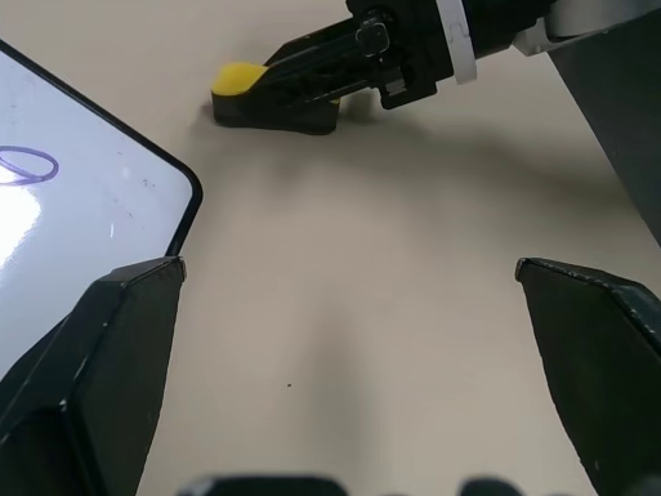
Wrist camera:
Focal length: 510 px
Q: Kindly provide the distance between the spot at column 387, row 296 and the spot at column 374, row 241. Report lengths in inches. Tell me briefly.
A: Around 1.2 in, point to point.
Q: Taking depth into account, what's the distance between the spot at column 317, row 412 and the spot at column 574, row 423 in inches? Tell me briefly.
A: It comes to 3.9 in.
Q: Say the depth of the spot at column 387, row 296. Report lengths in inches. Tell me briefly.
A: Roughly 8.1 in.
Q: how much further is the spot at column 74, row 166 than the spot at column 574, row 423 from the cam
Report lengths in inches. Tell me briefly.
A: Looks like 3.8 in.
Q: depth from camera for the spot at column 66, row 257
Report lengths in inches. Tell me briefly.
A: That's 6.4 in.
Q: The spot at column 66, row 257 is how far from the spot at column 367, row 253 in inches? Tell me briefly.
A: roughly 4.6 in
